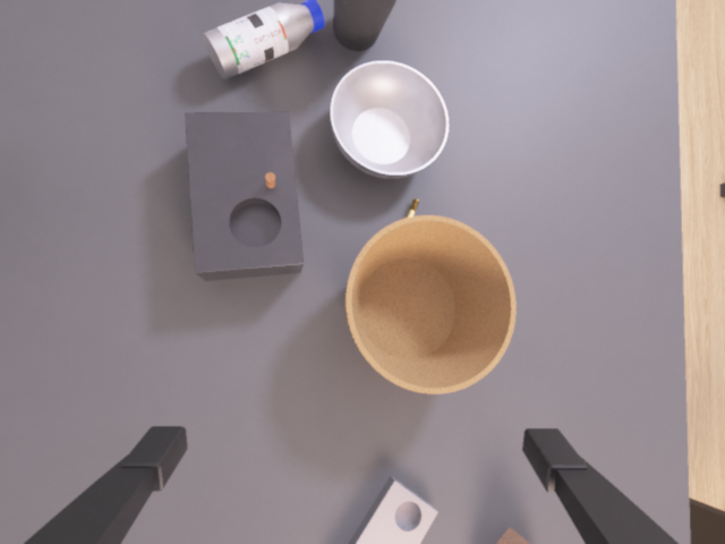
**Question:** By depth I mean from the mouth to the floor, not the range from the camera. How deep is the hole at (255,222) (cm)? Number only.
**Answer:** 1.8

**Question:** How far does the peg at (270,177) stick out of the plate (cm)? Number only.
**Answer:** 1.7

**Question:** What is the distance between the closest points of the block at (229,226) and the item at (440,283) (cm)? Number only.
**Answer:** 4.5

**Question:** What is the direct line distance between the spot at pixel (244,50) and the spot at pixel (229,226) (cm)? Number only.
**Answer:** 19.2

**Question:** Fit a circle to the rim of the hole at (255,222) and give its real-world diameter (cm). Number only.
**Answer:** 4.7

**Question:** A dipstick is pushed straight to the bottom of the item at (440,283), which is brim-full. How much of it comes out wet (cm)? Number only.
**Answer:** 8.0

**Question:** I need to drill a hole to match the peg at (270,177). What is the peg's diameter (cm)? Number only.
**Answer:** 0.9

